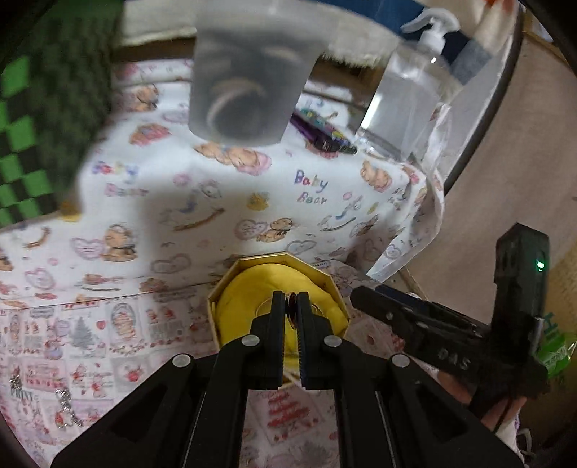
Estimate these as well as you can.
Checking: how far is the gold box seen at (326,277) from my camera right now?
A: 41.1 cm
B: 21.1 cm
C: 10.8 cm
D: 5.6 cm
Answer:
B
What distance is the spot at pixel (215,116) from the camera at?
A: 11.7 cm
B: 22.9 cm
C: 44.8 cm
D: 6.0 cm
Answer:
A
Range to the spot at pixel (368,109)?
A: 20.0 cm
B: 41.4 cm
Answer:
A
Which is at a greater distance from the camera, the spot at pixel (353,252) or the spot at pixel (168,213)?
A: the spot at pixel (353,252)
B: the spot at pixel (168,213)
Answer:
A
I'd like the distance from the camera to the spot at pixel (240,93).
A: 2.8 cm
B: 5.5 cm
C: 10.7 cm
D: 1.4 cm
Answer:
C
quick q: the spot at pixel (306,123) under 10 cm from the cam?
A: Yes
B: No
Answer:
B
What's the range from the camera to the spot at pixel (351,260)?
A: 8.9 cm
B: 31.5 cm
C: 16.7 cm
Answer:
B
